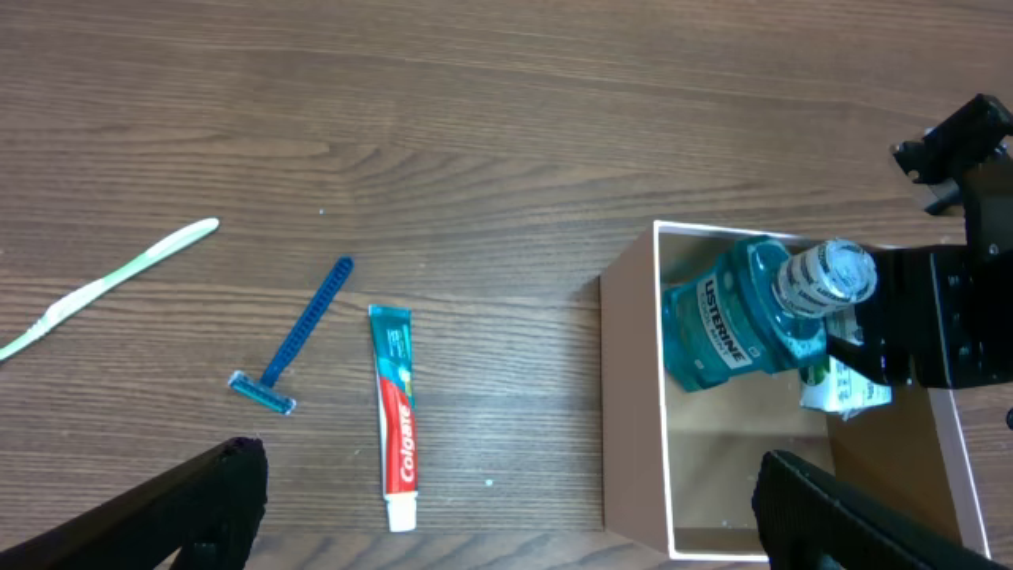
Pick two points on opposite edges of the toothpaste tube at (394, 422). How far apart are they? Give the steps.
Physical size ≈ 14.3 cm
Endpoints: (389, 308), (400, 531)
Apparent size = √((400 − 389)² + (531 − 308)²) = 223 px
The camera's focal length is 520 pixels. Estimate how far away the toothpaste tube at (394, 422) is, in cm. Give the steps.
Distance from the camera = focal length × physical size / apparent size = 520 × 14.3 / 223 = 33.3 cm
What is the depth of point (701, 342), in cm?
32.0
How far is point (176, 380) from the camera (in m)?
0.335
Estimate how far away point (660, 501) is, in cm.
26.9
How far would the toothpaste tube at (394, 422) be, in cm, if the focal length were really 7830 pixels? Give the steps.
Distance from the camera = focal length × physical size / apparent size = 7830 × 14.3 / 223 = 502.1 cm
